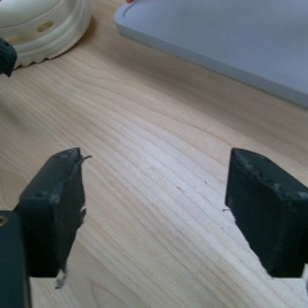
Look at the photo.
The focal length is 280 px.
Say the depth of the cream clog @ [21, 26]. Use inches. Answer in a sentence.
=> The camera sees the cream clog @ [21, 26] at a depth of 10.2 in.
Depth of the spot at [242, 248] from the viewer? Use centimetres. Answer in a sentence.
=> Looking through the camera, the spot at [242, 248] is about 16.1 cm away.
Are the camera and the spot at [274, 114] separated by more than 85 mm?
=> yes
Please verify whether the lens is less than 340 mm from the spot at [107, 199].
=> yes
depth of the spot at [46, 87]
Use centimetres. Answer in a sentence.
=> The z-distance from the camera to the spot at [46, 87] is 26.9 cm.
